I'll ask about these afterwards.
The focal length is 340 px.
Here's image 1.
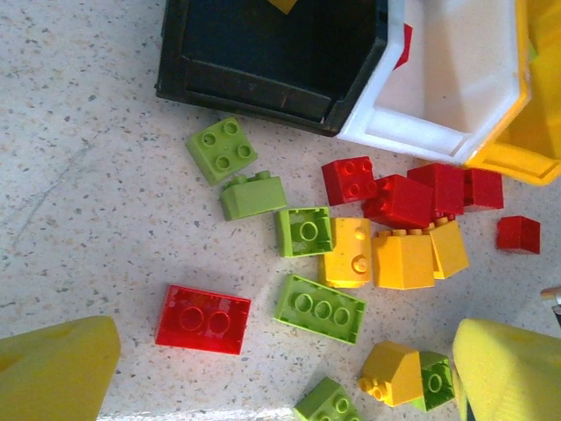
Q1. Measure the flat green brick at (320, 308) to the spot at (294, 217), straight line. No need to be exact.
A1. approximately 0.07 m

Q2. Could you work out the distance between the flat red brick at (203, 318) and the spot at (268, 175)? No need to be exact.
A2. approximately 0.09 m

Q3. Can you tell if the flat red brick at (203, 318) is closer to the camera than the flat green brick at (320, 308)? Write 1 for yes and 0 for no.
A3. 1

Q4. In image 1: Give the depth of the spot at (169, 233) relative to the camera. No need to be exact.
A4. approximately 0.21 m

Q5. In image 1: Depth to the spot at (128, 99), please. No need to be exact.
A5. approximately 0.21 m

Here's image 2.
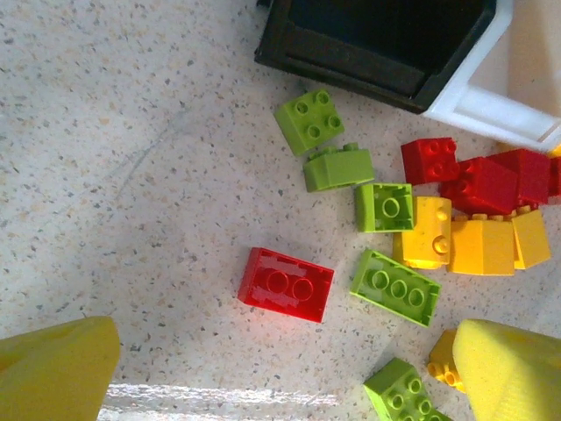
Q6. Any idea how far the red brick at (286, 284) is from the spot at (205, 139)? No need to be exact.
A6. approximately 0.10 m

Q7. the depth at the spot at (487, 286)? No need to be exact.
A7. approximately 0.27 m

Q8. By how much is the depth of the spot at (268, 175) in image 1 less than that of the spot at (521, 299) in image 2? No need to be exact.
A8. 0.07 m

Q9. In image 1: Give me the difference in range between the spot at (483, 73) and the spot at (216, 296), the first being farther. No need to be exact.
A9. approximately 0.07 m

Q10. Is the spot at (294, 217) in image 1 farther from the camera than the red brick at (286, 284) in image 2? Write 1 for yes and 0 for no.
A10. 1

